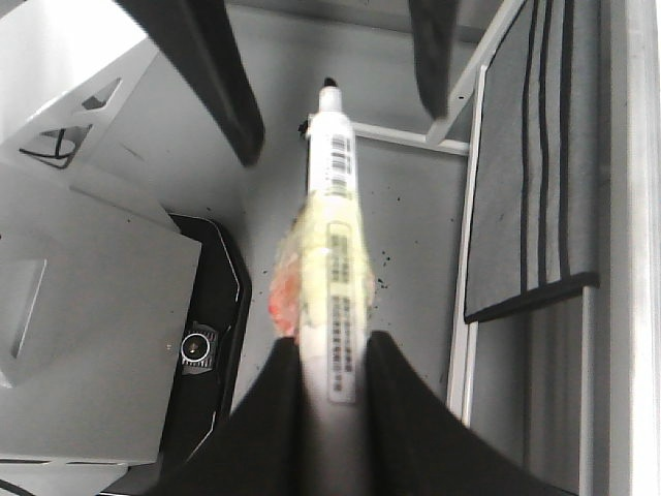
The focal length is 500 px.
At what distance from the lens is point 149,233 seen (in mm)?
749

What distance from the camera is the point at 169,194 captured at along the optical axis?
3.800 feet

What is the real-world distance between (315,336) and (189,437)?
2.967 feet

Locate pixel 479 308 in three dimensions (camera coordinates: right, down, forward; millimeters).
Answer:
(178, 87, 622)

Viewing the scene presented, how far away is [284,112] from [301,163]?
0.478ft

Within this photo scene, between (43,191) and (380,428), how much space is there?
57.4 cm

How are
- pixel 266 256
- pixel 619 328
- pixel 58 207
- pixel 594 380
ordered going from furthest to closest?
pixel 266 256
pixel 58 207
pixel 594 380
pixel 619 328

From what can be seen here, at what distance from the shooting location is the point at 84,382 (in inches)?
25.01

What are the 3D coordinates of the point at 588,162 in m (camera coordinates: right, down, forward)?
(0.215, -0.063, 0.433)

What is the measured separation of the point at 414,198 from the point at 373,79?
34.8cm

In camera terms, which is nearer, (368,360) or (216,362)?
(368,360)

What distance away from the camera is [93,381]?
0.65 metres

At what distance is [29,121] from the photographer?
0.50 metres

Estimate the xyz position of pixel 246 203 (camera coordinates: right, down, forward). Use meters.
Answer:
(-0.204, -0.079, 1.165)

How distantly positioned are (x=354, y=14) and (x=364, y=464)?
135.8 centimetres

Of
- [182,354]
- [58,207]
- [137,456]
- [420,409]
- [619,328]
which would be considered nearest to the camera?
[420,409]

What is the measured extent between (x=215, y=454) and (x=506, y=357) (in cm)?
112.0

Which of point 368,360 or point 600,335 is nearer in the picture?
point 368,360

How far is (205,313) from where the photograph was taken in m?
0.94

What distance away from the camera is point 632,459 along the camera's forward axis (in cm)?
27.0

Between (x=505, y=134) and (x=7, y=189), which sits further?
(x=505, y=134)

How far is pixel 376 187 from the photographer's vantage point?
119.1 cm

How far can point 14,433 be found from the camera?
1.752 ft
